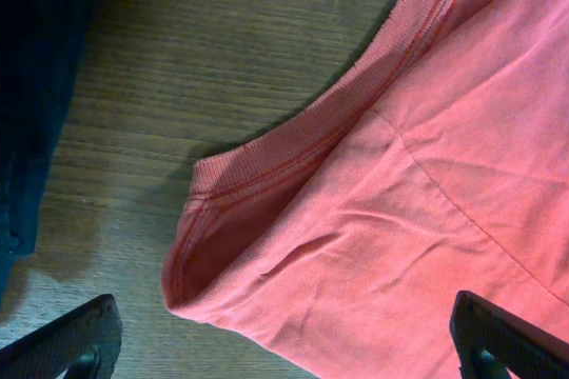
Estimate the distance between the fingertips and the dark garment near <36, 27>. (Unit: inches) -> 4.7 inches
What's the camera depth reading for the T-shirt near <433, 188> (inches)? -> 6.5 inches
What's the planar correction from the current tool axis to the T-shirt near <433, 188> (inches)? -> right by 2.8 inches, up by 0.0 inches
